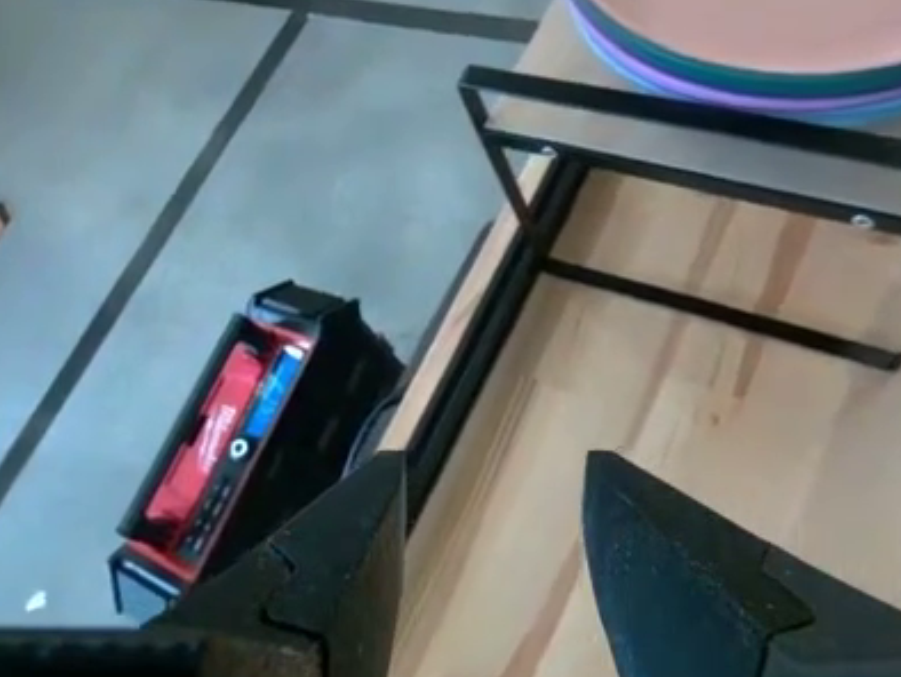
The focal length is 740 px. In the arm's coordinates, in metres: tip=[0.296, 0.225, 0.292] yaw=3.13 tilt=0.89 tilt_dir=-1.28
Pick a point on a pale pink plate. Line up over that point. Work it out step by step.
Pale pink plate: at (769, 5)
Where the gripper would land: (675, 667)
Gap right in the picture ≈ 0.081 m
Gap up in the picture ≈ 0.210 m
Picture right, in the arm's axes = (cos(yaw), sin(yaw)) = (cos(3.13), sin(3.13)) = (-1.000, 0.012)
Picture up, in the arm's axes = (-sin(yaw), cos(yaw)) = (-0.012, -1.000)
Move = gap right × picture right + gap up × picture up = 0.081 × (-1.000, 0.012) + 0.210 × (-0.012, -1.000) = (-0.084, -0.209) m
Target = tip + move = (0.296, 0.225) + (-0.084, -0.209) = (0.212, 0.016) m
Distance to move = √((-0.084)² + (-0.209)²) = 0.225 m
Already lined up (within 0.02 m)? 0.225 ≥ 0.02, so no
